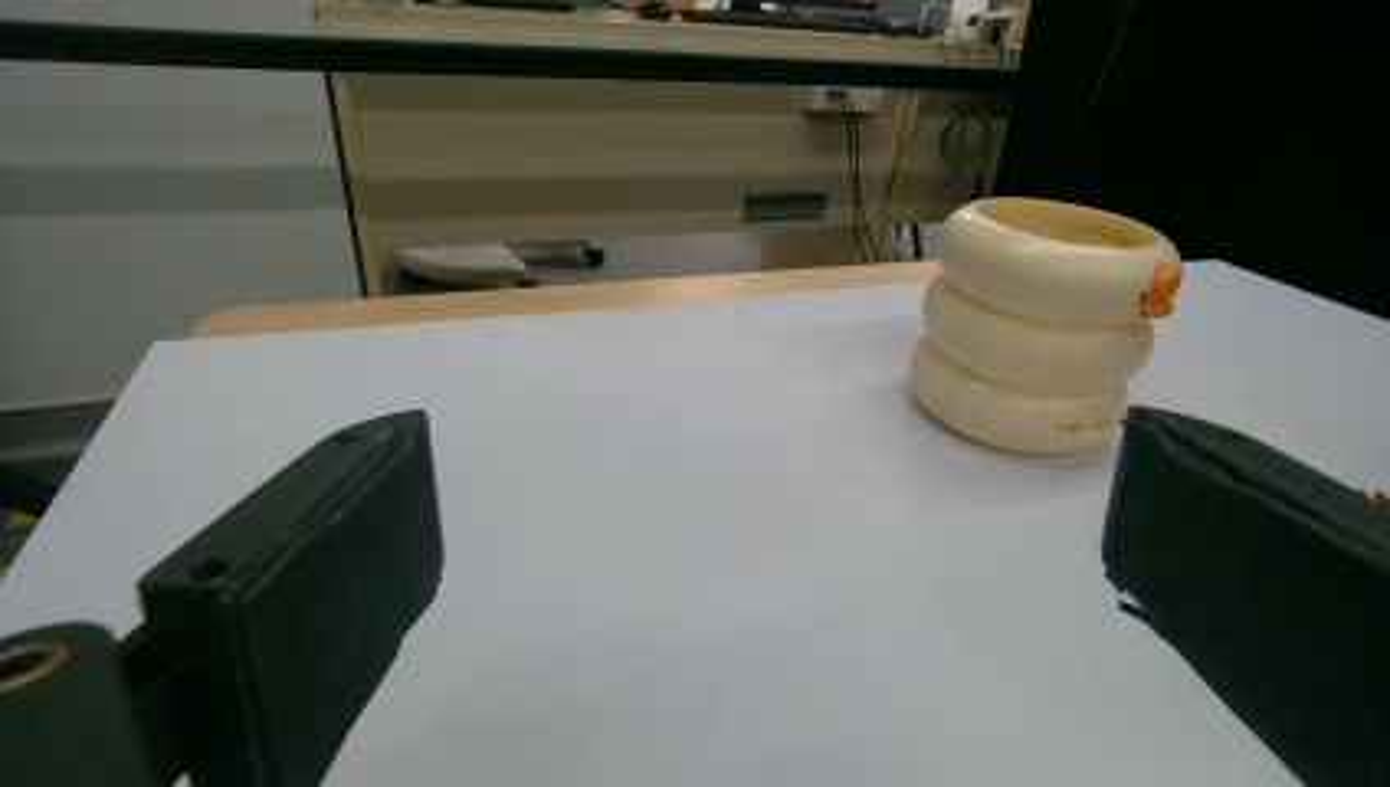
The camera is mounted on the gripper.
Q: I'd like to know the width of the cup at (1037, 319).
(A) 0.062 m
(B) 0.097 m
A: B
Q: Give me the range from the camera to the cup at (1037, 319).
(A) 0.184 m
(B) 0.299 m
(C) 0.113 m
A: B
